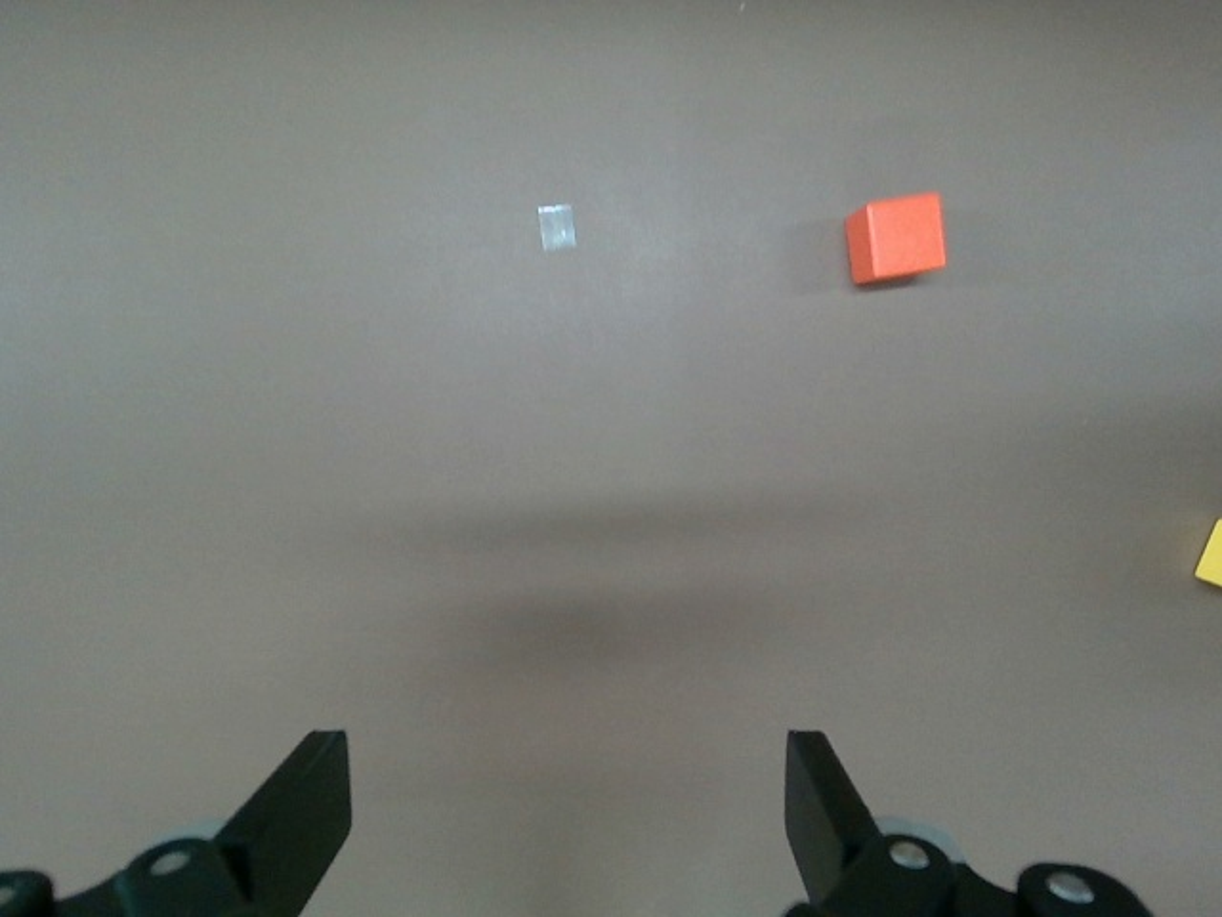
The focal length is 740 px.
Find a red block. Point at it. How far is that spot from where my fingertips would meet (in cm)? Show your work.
Where the fingertips would meet: at (570, 746), depth ≈ 16.4 cm
Red block: at (898, 237), depth ≈ 49.7 cm
Forward = object depth − fingertip depth = 49.7 − 16.4 = 33.3 cm
Right of the fingertips ≈ 20.0 cm
Down from the fingertips ≈ -21.7 cm
Total distance = √(forward² + right² + down²) = √(33.3² + 20.0² + (-21.7)²) = 44.5 cm
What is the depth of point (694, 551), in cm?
56.7
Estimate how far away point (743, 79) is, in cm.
51.8
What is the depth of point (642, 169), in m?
0.527
